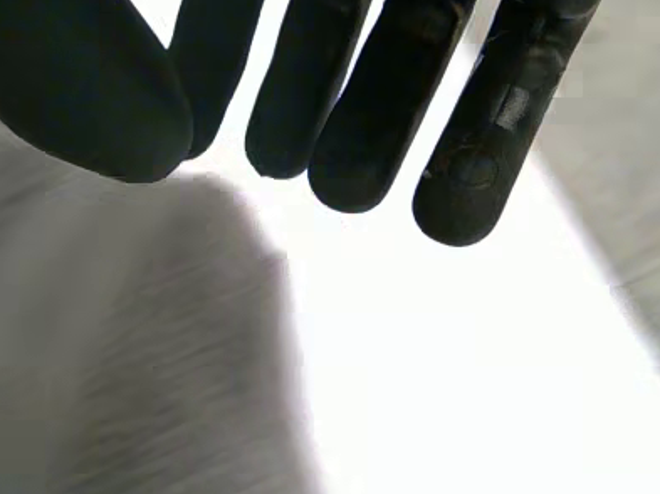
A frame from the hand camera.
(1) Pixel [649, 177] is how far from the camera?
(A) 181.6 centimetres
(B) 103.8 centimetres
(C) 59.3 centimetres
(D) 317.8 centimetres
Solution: C
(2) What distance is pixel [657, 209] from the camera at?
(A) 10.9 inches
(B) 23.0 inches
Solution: B
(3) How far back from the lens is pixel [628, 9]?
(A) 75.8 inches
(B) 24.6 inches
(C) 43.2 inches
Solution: B
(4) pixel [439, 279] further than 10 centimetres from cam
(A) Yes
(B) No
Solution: A
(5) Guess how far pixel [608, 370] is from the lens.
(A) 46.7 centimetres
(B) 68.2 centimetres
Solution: A
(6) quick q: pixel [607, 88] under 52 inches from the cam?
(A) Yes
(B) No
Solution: A
